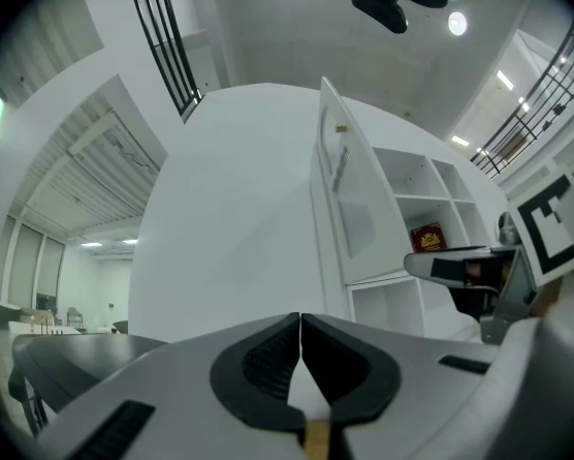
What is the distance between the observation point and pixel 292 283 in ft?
2.288

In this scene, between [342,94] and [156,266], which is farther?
[342,94]

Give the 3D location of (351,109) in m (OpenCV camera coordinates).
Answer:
(0.666, -1.314, 1.362)

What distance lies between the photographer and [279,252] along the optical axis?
759 mm

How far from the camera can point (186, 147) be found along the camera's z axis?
3.766 ft

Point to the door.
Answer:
[344,193]

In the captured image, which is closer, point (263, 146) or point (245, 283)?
point (245, 283)

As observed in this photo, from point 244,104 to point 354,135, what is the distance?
1.714 meters

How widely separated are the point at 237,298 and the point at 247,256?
0.202m

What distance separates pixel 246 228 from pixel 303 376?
0.736 meters

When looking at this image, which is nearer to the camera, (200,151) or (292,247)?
(292,247)

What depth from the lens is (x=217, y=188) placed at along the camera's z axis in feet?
3.062

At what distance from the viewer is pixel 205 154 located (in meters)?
1.080

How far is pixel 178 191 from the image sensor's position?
3.106ft

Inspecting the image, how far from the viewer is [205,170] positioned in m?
1.009

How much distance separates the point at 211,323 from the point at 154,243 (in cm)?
59.7

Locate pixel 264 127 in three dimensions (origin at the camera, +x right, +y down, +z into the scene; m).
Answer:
(-0.197, -0.863, 1.192)

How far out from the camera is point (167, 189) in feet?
3.162
